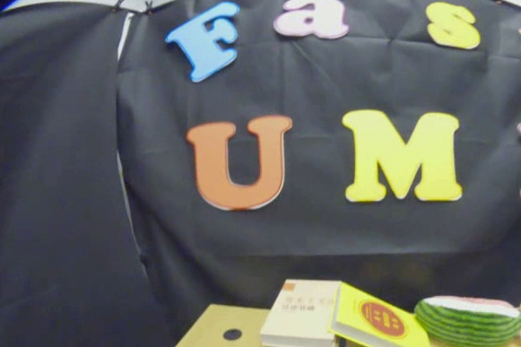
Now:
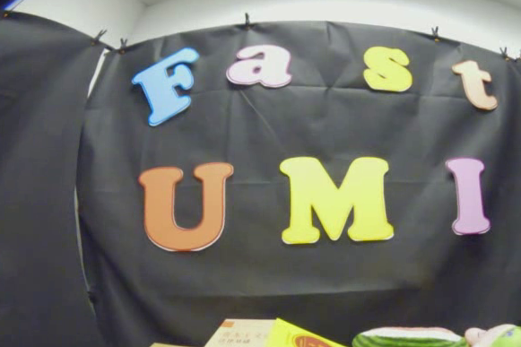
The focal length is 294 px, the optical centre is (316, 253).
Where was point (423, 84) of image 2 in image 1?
[491, 44]
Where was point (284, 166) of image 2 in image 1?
[347, 119]
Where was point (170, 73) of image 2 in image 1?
[209, 27]
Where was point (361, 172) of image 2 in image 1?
[430, 128]
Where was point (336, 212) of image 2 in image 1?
[403, 170]
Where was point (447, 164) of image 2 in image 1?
[519, 127]
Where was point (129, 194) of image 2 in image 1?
[177, 153]
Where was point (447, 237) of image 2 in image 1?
[515, 202]
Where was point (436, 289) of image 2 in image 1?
[500, 254]
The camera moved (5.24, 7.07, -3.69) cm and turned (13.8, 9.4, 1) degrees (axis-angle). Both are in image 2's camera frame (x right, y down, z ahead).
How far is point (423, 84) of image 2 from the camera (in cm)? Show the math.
Same point in image 1: (491, 44)
Lens distortion: too large to triangulate
Depth ≈ 86.2 cm
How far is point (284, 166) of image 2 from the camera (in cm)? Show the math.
Same point in image 1: (347, 119)
Lens distortion: too large to triangulate
Depth ≈ 88.6 cm
